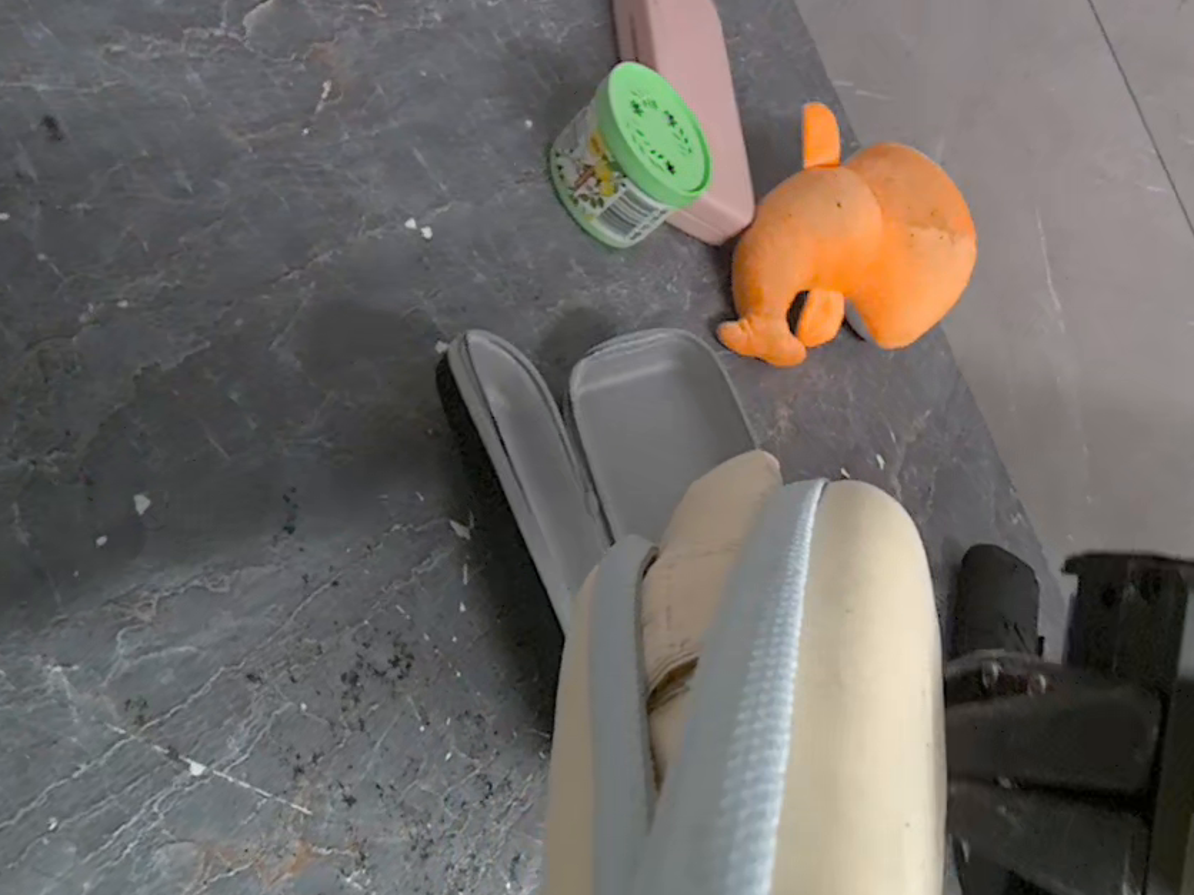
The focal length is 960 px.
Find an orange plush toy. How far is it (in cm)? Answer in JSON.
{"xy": [866, 233], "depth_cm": 57.8}
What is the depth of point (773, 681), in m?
0.09
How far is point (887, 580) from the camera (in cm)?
10.9
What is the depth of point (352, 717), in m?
0.32
